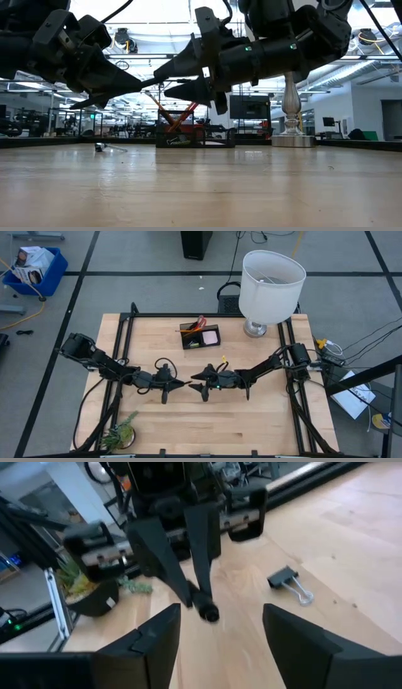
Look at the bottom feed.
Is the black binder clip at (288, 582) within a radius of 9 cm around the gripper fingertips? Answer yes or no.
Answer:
No.
